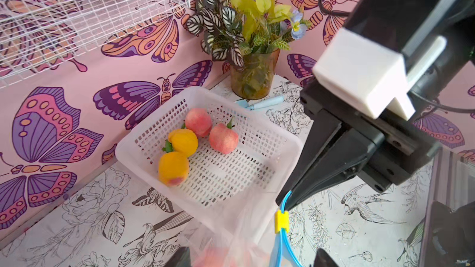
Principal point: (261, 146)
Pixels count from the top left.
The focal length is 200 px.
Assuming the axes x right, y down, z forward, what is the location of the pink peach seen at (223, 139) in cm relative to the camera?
(-7.3, -1.4, 49.9)
